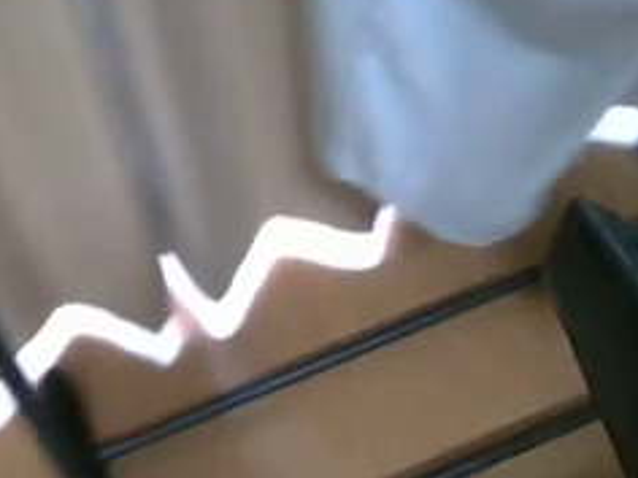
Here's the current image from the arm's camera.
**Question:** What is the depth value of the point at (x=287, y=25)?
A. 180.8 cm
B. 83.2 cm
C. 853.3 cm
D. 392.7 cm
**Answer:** B.

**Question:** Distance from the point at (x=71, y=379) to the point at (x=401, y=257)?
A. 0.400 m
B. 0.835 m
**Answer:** A.

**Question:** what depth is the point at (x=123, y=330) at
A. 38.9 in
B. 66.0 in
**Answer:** A.

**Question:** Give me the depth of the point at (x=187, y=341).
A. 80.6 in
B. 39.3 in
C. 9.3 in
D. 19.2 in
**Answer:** B.

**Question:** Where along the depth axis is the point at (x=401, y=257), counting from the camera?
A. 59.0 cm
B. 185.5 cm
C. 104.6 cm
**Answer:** C.

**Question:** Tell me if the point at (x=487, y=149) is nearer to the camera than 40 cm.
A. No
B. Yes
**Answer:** A.

